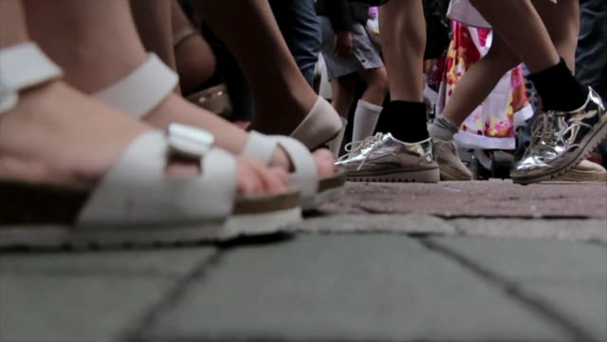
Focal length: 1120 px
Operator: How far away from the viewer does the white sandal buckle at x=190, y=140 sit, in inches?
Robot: It's roughly 40.3 in from the lens.
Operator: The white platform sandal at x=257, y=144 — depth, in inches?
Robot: Roughly 46.9 in from the viewpoint.
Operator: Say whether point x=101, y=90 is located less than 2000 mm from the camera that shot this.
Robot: Yes
